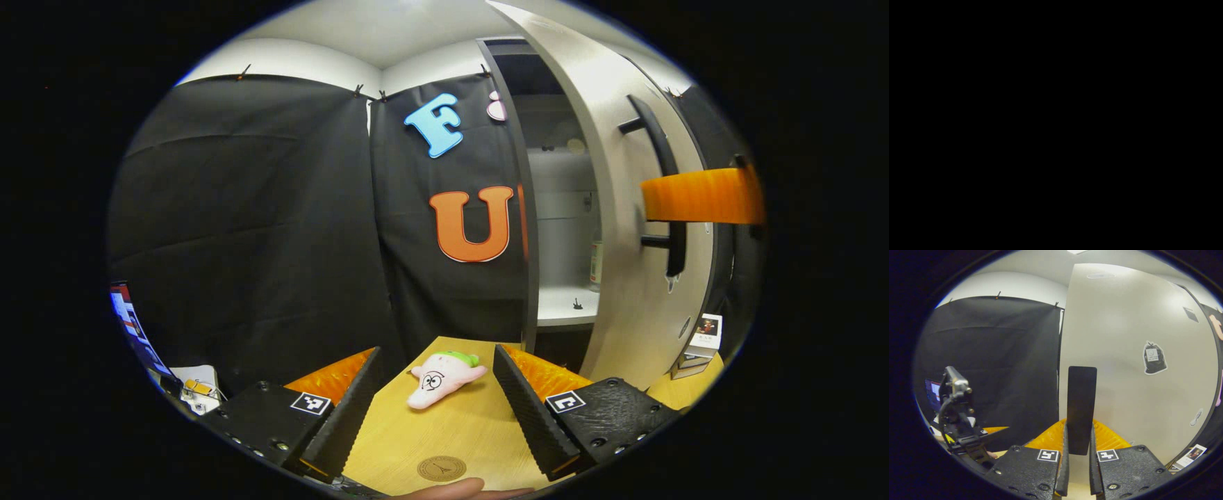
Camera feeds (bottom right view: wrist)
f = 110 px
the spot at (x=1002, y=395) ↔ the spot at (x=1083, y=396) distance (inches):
22.4
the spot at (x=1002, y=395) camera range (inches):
22.2
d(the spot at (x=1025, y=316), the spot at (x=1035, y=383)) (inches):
18.5
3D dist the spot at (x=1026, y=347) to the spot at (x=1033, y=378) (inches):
8.4
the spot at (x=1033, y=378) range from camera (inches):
26.3
